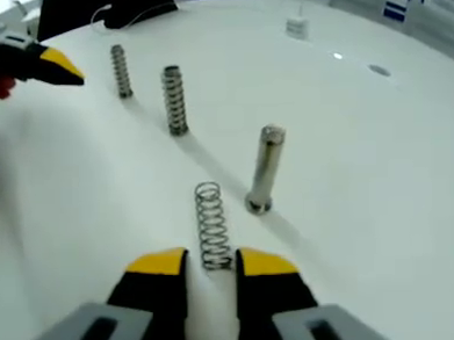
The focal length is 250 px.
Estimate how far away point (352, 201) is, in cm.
14.2
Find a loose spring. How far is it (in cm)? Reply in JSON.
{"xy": [211, 224], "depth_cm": 13.2}
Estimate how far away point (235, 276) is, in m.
0.110
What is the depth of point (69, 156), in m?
0.180
